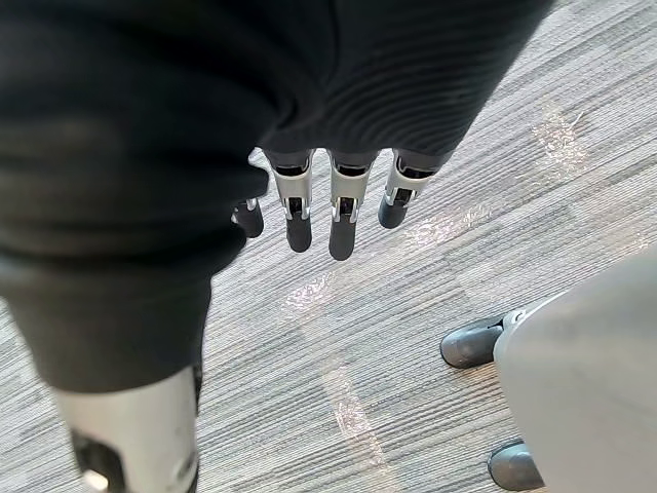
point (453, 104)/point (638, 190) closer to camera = point (453, 104)
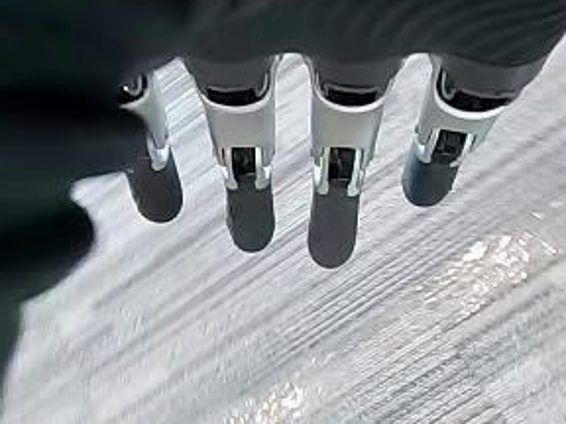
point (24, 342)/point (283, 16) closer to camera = point (283, 16)
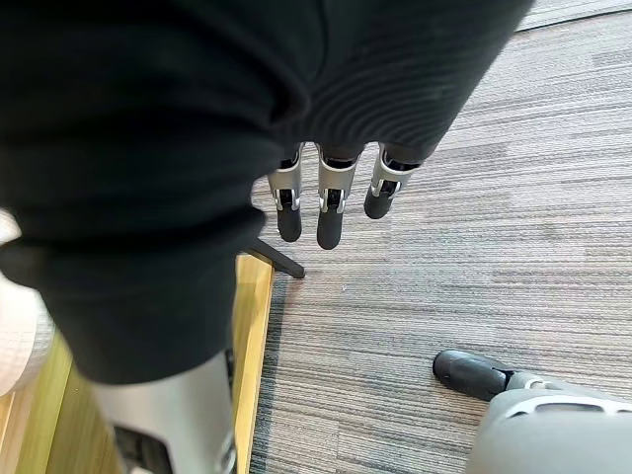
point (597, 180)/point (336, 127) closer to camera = point (336, 127)
